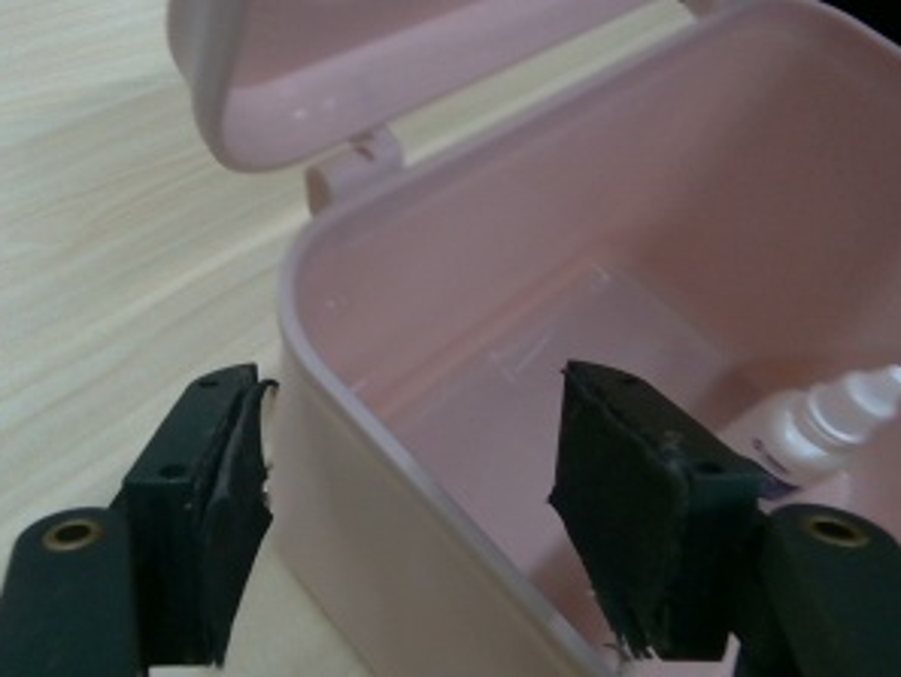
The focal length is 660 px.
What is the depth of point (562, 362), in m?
0.27
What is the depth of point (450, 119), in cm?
34.6
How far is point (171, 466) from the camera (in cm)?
7.3
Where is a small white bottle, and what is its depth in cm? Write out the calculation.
Location: (805, 429)
Edges: (809, 390), (846, 464)
Span in pixels = √((846 - 809)² + (464 - 390)²) = 83 px
Actual span ≈ 2.5 cm
Distance = focal length × actual span / span in pixels = 660 × 2.5 / 83 = 19.9 cm
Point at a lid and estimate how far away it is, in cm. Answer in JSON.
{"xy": [304, 68], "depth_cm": 11.7}
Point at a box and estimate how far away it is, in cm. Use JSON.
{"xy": [720, 229], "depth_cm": 26.1}
